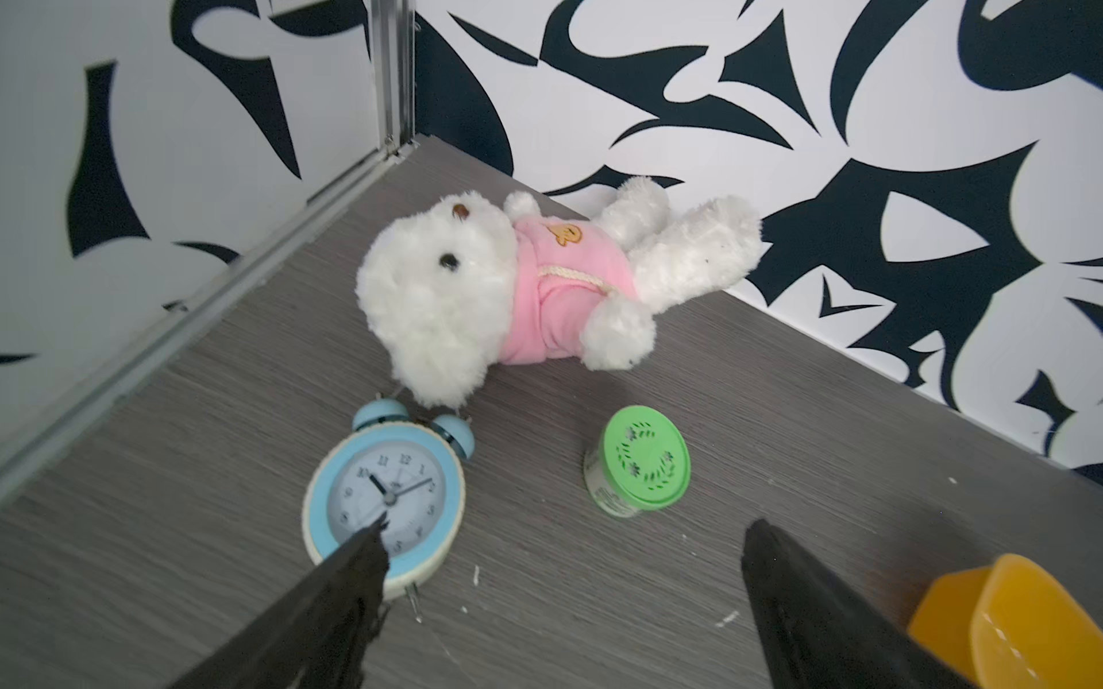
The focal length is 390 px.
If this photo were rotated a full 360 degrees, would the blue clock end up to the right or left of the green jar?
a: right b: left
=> b
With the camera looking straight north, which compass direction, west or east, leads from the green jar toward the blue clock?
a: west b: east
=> a
